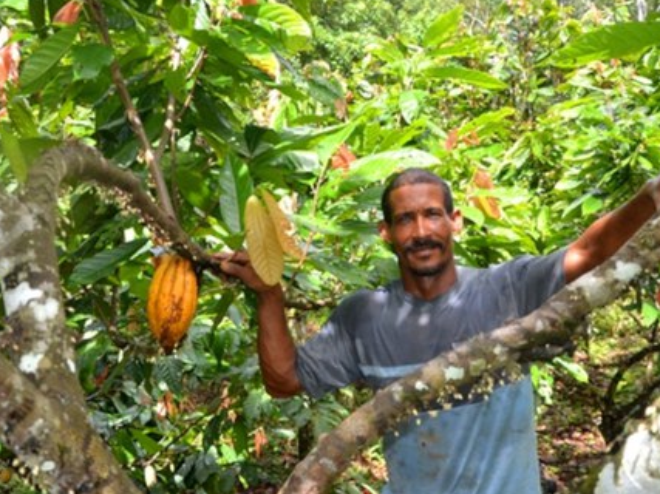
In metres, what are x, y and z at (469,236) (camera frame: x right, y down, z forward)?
(0.39, -0.03, 2.30)

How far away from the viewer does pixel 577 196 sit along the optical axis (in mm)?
3196

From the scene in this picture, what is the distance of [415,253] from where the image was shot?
1754 mm

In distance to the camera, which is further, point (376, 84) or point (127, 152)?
point (376, 84)

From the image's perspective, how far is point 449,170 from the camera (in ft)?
7.78

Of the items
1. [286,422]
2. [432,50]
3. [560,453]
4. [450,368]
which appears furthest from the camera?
[560,453]

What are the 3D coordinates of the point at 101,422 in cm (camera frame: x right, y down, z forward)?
(-66, 50, 235)

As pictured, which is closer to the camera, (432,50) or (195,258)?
(195,258)

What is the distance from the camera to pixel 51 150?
3.41 feet

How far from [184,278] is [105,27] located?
434 millimetres

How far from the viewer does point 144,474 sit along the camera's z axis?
94.0 inches

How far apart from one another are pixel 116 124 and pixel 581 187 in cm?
209

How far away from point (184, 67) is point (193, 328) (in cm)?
82

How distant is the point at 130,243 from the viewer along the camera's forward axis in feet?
4.93

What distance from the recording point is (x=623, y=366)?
1.92 metres

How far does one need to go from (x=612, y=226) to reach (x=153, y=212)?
922 mm

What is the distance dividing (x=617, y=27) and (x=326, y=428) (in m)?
1.44

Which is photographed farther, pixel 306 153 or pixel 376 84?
pixel 376 84

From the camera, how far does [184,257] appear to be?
1.39m

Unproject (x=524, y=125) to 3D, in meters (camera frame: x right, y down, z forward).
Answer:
(1.05, -0.65, 4.39)

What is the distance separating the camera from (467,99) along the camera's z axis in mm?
4657

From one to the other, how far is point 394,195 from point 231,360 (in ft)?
2.80

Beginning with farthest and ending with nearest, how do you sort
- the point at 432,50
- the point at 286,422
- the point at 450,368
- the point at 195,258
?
1. the point at 286,422
2. the point at 432,50
3. the point at 195,258
4. the point at 450,368
